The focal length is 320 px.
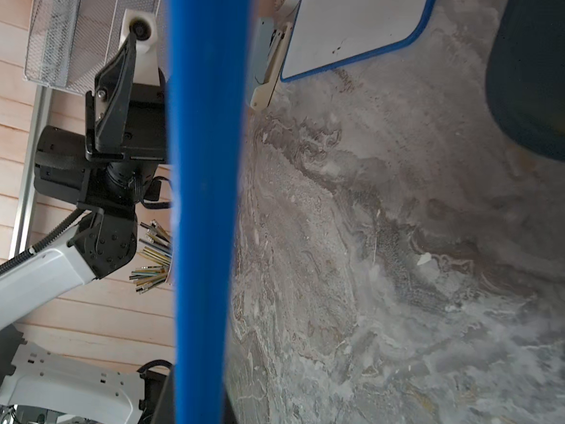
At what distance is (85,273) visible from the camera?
332 mm

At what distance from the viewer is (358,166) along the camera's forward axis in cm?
38.2

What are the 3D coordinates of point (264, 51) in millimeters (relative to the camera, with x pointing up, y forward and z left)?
(277, 597, 36)

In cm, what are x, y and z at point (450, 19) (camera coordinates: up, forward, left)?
(15.2, 31.4, -13.6)

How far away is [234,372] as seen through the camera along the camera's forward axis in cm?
55.2

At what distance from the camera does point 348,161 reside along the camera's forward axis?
397 millimetres

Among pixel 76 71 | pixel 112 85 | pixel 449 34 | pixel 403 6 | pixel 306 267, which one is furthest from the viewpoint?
pixel 76 71

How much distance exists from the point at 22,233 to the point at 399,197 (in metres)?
0.706

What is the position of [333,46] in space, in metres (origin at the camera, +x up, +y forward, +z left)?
(0.210, 0.464, -0.064)

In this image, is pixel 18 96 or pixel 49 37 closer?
pixel 49 37

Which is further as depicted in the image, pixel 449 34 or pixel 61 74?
pixel 61 74

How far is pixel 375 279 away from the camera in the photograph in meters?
0.334

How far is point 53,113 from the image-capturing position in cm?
56.3

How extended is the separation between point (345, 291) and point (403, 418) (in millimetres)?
108

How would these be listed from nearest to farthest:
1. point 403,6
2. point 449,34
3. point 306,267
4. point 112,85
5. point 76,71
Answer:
point 112,85 < point 449,34 < point 403,6 < point 306,267 < point 76,71

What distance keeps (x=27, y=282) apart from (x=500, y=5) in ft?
1.629

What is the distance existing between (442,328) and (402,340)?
0.121ft

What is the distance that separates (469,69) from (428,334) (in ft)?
0.628

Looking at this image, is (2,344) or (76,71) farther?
(76,71)

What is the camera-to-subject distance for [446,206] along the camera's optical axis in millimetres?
288

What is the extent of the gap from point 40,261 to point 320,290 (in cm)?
32.4

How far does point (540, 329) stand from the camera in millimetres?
229

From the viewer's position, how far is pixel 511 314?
24.2 cm
